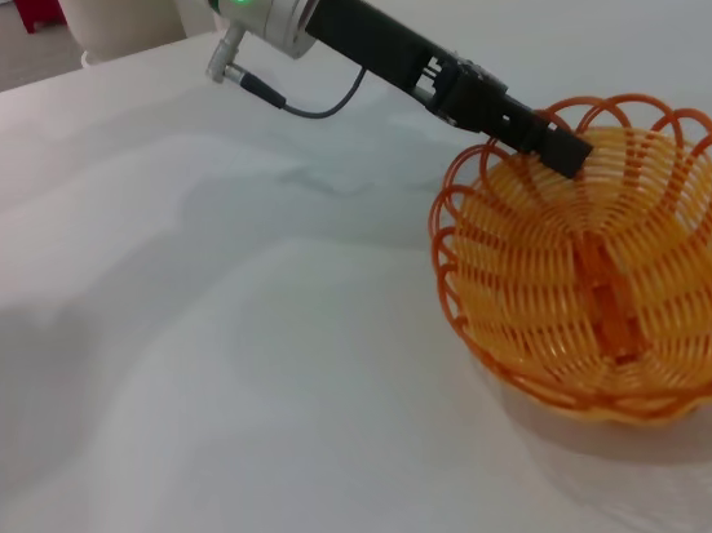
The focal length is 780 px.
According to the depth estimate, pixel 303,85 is 57.4 centimeters from the camera.
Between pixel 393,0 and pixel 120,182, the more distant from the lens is pixel 393,0.
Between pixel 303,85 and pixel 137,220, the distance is 17.4 centimeters.
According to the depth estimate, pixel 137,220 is 46.9 centimeters from the camera.
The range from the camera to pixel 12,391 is 36.8 centimeters.
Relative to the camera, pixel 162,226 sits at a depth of 45.9 centimeters.
